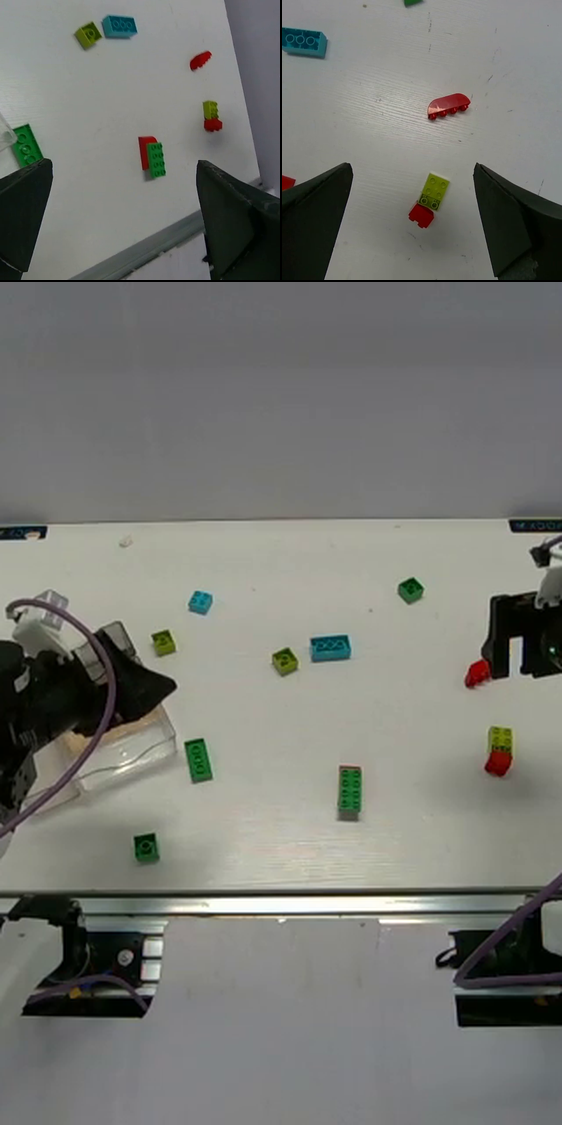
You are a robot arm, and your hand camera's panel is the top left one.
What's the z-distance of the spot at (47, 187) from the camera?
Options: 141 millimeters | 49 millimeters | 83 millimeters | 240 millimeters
141 millimeters
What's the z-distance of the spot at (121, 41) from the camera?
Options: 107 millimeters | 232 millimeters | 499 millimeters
499 millimeters
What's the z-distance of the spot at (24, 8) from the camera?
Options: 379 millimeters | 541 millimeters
379 millimeters
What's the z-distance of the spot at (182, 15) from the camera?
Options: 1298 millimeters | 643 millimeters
643 millimeters
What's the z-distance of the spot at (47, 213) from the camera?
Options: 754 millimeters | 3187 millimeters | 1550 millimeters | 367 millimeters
367 millimeters
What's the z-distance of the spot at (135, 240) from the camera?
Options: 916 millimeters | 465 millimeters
465 millimeters
